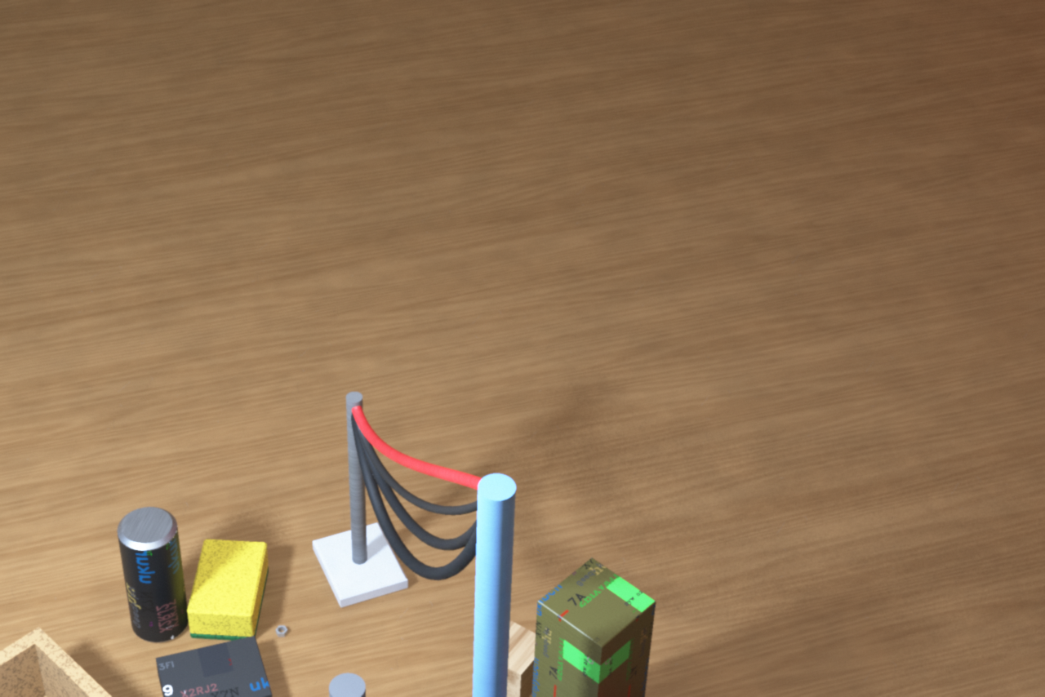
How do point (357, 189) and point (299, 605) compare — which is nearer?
point (299, 605)

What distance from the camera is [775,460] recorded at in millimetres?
1993

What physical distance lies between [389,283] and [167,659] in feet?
1.976

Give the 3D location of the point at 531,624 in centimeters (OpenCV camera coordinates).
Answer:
(0.9, 26.2, 181.4)

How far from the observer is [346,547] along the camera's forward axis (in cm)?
186.1

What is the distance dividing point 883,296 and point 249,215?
750mm

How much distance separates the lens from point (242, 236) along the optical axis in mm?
2247

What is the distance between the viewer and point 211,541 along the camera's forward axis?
1.828 metres

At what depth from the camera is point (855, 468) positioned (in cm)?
198.8

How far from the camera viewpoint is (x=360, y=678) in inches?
62.45

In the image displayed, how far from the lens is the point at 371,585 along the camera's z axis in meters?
1.825

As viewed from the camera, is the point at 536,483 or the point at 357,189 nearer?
the point at 536,483

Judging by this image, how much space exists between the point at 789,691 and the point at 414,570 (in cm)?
38.2

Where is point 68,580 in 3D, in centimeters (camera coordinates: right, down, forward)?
(-43.5, 22.3, 183.6)

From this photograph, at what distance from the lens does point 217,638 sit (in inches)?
70.29

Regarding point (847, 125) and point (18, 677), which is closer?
point (18, 677)

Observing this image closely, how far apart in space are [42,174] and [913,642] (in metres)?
1.187
